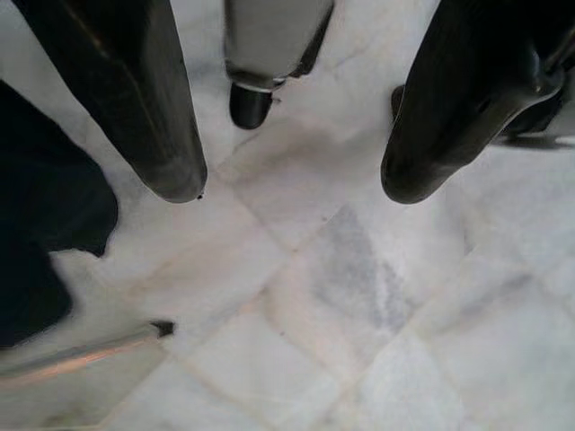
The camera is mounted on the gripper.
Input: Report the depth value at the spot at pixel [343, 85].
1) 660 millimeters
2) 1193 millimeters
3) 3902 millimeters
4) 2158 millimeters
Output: 1
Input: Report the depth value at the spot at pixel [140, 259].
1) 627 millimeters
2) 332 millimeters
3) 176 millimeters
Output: 1
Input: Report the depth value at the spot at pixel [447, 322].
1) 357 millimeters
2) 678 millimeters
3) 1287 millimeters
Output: 2
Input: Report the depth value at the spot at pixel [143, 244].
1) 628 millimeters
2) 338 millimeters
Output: 1
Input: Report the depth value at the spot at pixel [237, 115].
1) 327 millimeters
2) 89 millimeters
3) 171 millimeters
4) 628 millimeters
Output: 4
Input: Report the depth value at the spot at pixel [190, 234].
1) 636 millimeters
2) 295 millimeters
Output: 1
